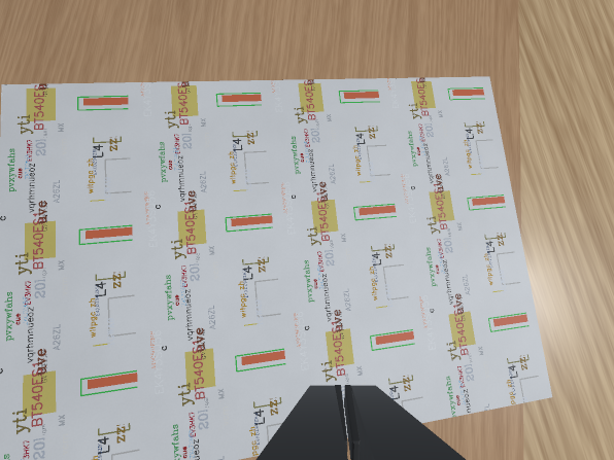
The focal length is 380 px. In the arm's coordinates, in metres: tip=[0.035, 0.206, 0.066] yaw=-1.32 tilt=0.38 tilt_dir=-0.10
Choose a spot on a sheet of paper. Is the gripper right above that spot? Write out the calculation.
Sheet of paper: pixel (250, 261)
Spot straight below the gripper: (304, 344)
Offset right in the image ≈ -0.031 m
Offset up in the image ≈ 0.045 m
Image right, in the arm's axes = (cos(yaw), sin(yaw)) = (cos(-1.32), sin(-1.32)) = (0.248, -0.969)
Image up, in the arm's axes = (-sin(yaw), cos(yaw)) = (0.969, 0.248)
Move = offset right * image right + offset up * image up = -0.031 * (0.248, -0.969) + 0.045 * (0.969, 0.248) = (0.036, 0.041) m
New position = tip + move = (0.035, 0.206) + (0.036, 0.041) = (0.071, 0.247) m
Distance to move = sqrt(0.036^2 + 0.041^2) = 0.055 m
Lined up (within 0.02 m)? 0.055 >= 0.02, so no
